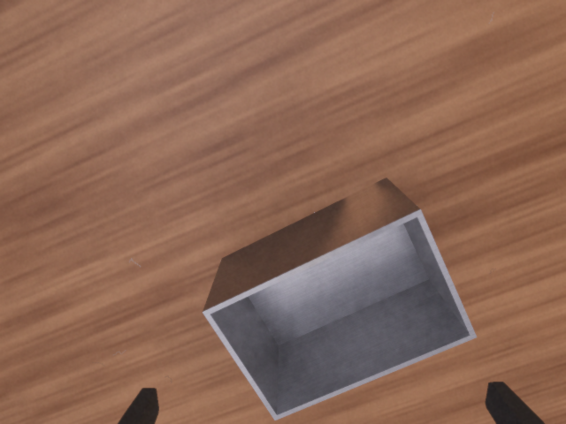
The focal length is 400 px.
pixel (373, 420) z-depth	24.1 cm
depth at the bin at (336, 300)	21.3 cm
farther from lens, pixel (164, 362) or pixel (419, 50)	Pixel (164, 362)
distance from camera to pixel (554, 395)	23.5 cm
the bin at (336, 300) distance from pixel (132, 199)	11.7 cm
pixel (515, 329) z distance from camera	22.1 cm
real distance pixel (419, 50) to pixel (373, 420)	20.6 cm
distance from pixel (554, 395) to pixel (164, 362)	22.7 cm
